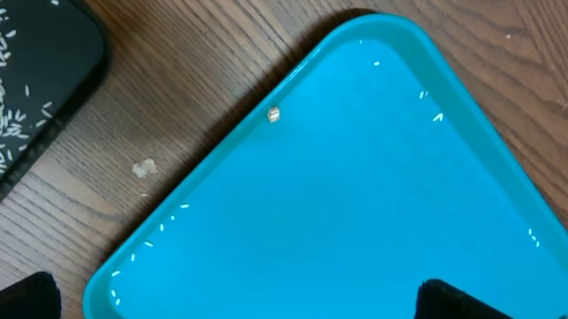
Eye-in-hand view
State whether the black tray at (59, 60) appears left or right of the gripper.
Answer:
left
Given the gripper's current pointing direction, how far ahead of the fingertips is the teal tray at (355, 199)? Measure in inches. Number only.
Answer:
6.6
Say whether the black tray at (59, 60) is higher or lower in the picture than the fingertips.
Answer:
Higher
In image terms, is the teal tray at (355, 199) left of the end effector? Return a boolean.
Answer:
False
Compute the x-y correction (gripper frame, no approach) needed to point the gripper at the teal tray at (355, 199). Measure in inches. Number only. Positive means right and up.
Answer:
[3.4, -3.0]
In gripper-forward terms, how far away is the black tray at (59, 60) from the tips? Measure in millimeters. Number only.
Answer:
144
